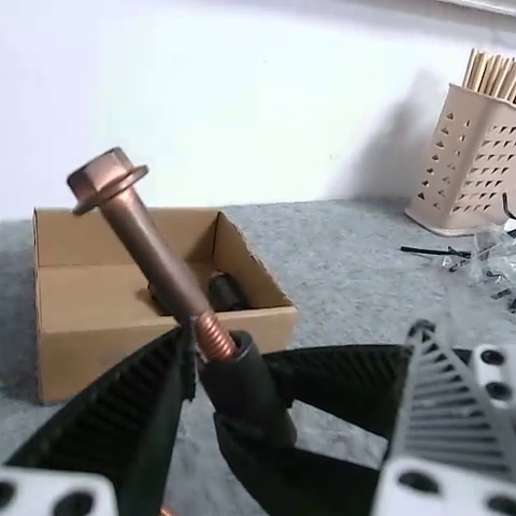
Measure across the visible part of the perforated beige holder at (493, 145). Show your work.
True size: about 14.5 cm
Opposite edges: (464, 233), (510, 102)
Size in the image = sqrt((510 - 464)^2 + (233 - 102)^2) = 139 px
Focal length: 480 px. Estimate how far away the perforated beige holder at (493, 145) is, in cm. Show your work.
Distance = focal length * true size / size in the image = 480 * 14.5 / 139 = 50.1 cm
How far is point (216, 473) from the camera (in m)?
0.25
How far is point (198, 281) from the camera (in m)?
0.40
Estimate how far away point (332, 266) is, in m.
0.45
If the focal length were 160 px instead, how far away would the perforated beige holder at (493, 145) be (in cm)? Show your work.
Distance = focal length * true size / size in the image = 160 * 14.5 / 139 = 16.7 cm
